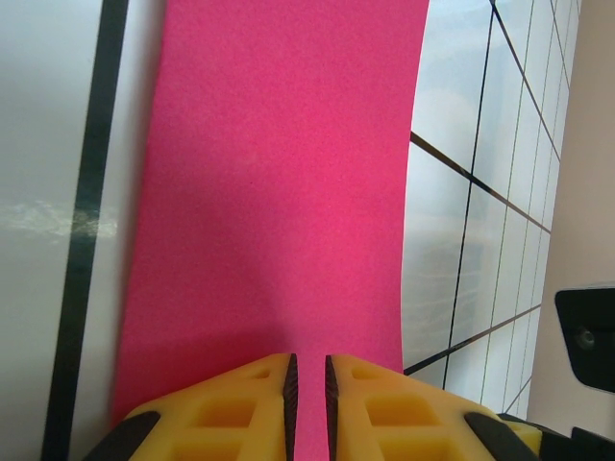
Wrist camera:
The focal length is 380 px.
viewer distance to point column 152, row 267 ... 7 cm
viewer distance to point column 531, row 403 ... 58 cm
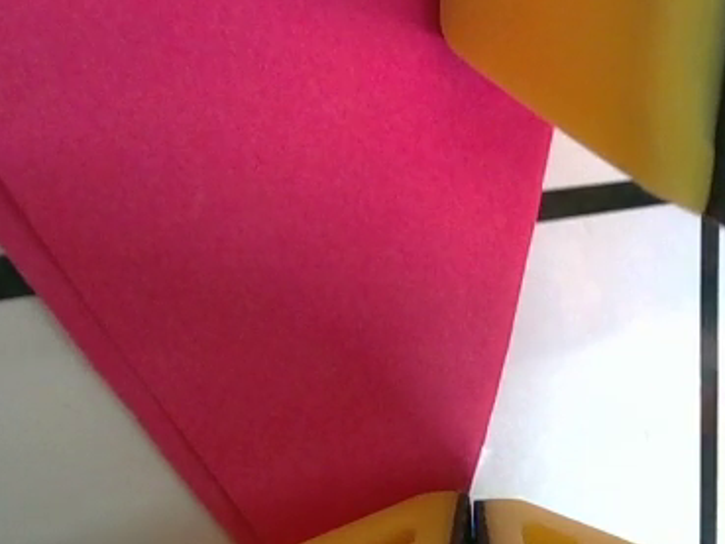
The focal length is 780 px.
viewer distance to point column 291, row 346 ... 8 cm
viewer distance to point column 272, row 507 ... 8 cm
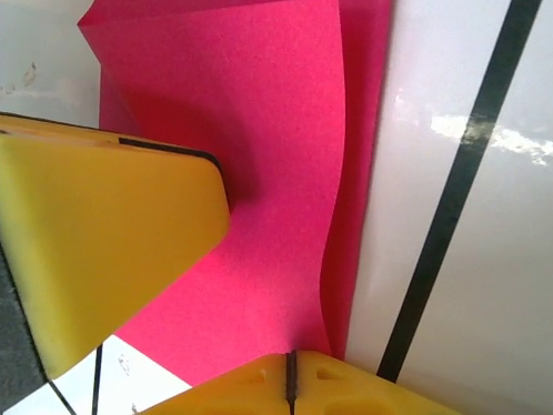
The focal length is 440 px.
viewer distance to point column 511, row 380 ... 7 cm
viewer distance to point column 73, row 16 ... 14 cm
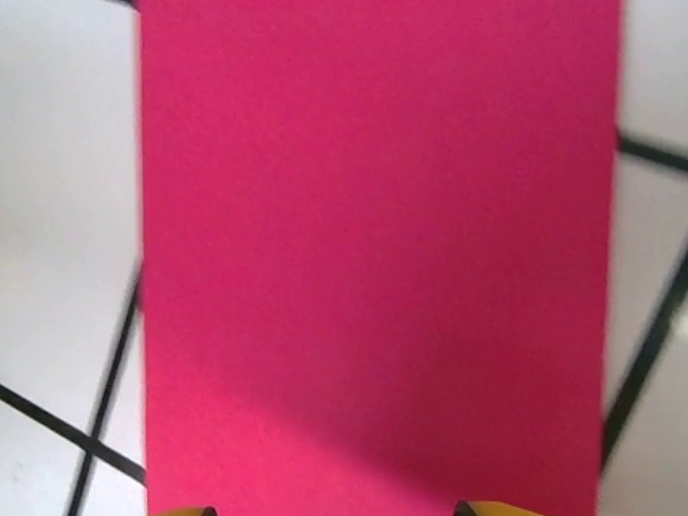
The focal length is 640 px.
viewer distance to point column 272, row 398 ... 13 cm
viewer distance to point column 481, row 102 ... 12 cm
